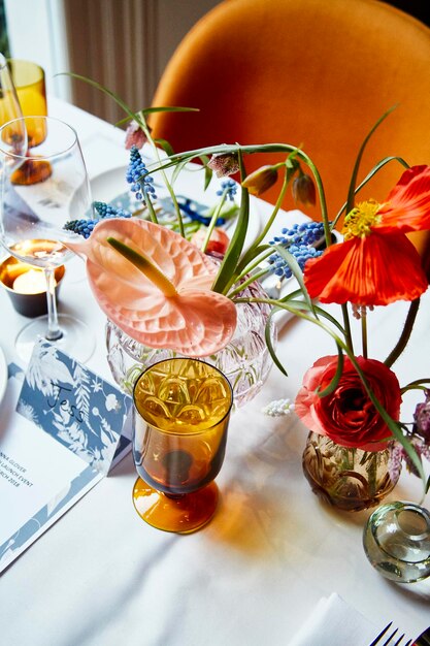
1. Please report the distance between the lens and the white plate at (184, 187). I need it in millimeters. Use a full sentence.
The distance from the camera to the white plate at (184, 187) comes out to 1329 millimetres.
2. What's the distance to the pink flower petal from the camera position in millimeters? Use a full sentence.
The z-distance from the camera to the pink flower petal is 833 millimetres.
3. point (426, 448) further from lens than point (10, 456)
no
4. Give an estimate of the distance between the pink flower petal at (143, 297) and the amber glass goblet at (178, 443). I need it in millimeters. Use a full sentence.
Going straight from the pink flower petal at (143, 297) to the amber glass goblet at (178, 443) covers 130 millimetres.
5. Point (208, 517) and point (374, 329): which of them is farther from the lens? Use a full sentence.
Of point (208, 517) and point (374, 329), the one sitting further away is point (374, 329).
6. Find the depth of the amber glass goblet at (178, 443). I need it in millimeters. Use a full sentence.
The distance between the lens and the amber glass goblet at (178, 443) is 888 millimetres.
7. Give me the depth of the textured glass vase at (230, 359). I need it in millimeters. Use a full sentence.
The range from the camera to the textured glass vase at (230, 359) is 987 millimetres.
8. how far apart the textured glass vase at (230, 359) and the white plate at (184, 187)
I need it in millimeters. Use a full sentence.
The distance separating the textured glass vase at (230, 359) and the white plate at (184, 187) is roughly 397 millimetres.
